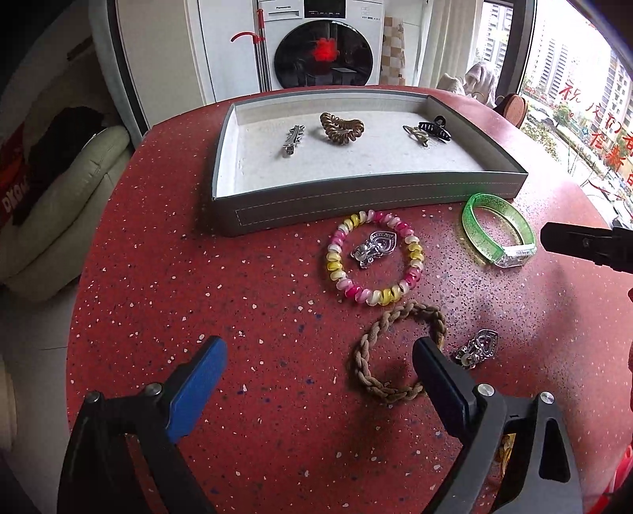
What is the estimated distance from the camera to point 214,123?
294 millimetres

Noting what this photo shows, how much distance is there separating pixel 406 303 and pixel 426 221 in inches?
3.07

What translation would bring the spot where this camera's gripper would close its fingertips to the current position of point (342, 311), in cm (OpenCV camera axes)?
(1.3, -1.2, 0.5)

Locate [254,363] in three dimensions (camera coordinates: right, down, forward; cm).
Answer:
(-3.4, 5.0, 12.0)

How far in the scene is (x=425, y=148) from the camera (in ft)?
0.75

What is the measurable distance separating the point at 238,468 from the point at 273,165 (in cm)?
23.1

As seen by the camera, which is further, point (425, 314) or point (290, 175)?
point (290, 175)

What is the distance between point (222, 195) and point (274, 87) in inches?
44.79

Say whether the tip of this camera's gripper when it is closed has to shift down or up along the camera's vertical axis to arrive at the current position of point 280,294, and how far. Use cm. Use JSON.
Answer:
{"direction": "up", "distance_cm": 2.0}

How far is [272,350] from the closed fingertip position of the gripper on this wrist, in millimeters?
27

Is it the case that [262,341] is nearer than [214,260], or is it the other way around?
[262,341]

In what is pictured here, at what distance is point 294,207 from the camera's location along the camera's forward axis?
0.509 ft

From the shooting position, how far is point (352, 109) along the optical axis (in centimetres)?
28.4

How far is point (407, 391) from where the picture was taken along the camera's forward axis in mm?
107

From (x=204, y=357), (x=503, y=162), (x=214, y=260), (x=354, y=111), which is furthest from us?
(x=354, y=111)

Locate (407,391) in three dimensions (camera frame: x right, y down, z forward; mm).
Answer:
(44, 61, 107)

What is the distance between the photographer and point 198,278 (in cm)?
14.9

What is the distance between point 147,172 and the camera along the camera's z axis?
23.5cm

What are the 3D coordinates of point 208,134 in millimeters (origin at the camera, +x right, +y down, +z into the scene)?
(-151, -187, 272)

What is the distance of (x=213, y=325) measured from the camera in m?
0.13

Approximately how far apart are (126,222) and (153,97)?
32.83 inches

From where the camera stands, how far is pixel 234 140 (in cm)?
23.6

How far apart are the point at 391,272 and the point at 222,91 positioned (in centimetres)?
126.7

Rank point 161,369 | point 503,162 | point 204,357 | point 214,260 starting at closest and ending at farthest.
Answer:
point 204,357 < point 161,369 < point 214,260 < point 503,162

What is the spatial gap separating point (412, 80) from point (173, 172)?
1504mm

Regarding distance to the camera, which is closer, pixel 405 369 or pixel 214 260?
pixel 405 369

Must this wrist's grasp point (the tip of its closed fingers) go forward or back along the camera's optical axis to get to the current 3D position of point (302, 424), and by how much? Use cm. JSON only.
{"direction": "back", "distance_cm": 2.7}
